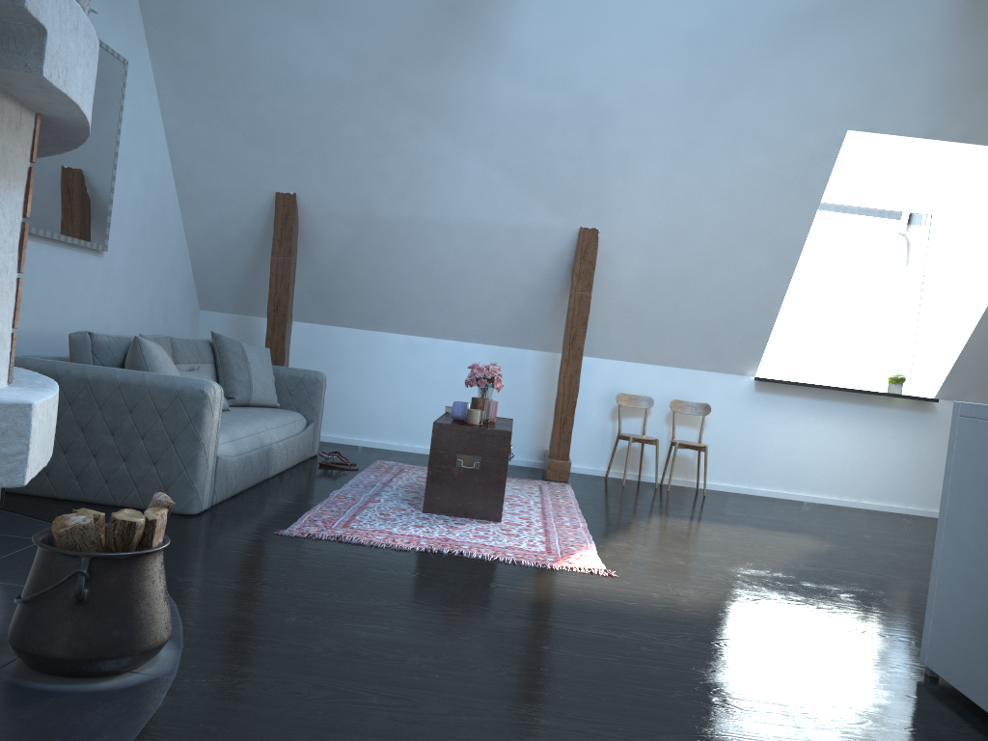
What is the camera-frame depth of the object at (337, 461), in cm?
575.5
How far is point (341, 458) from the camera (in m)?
5.868
